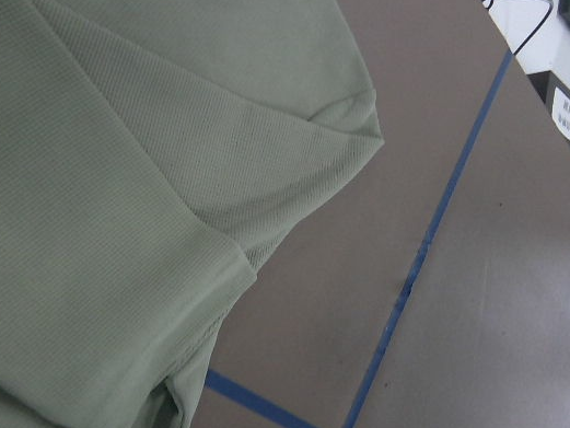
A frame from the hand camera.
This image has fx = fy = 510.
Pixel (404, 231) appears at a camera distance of 0.402 m.
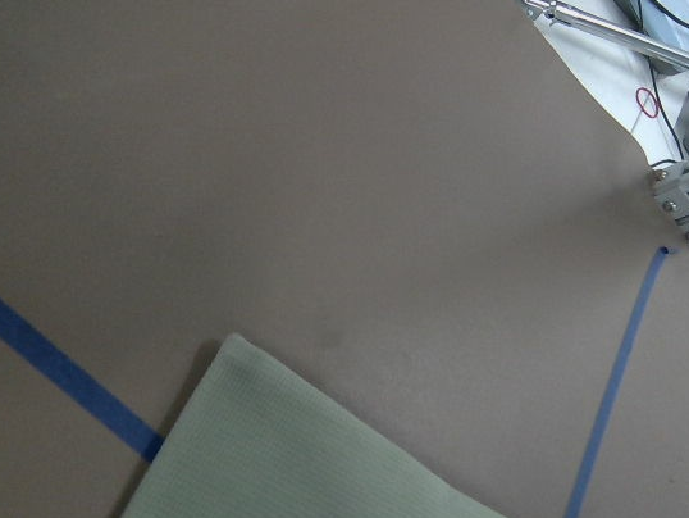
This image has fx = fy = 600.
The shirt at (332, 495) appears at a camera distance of 0.254 m.
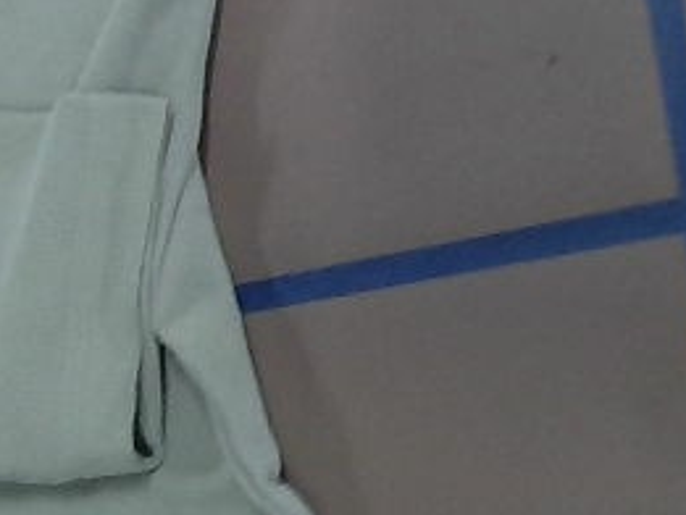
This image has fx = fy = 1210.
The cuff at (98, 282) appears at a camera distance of 0.379 m.
